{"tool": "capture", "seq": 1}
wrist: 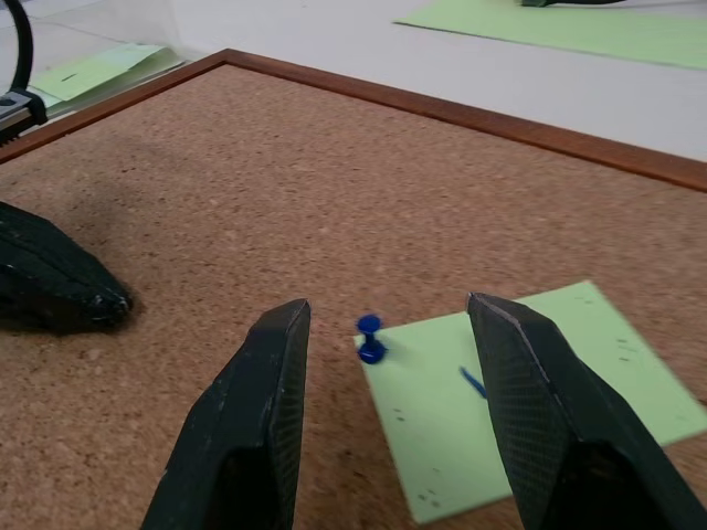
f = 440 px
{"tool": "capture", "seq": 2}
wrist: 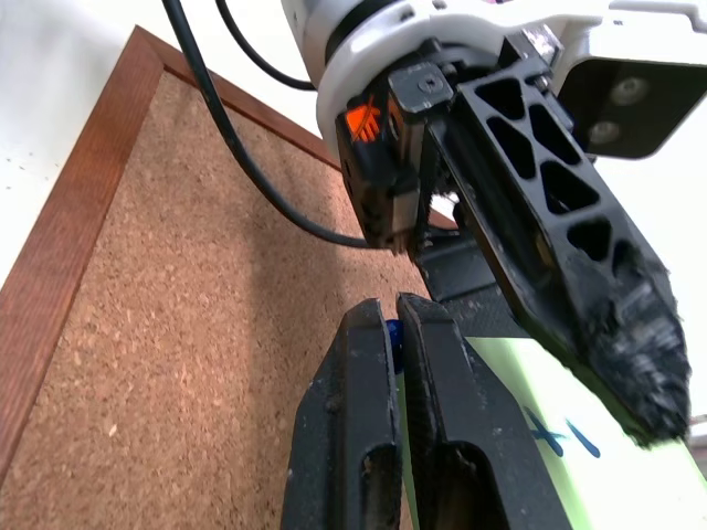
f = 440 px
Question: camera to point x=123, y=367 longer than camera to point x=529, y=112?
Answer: yes

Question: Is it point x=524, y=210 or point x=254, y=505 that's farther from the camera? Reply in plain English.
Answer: The farther one is point x=254, y=505.

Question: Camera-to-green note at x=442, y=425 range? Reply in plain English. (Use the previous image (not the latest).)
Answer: The depth is 105 mm.

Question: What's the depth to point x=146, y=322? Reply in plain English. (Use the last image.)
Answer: 140 mm or so.

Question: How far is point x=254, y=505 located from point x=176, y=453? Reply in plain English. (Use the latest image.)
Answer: Estimated: 31 mm.

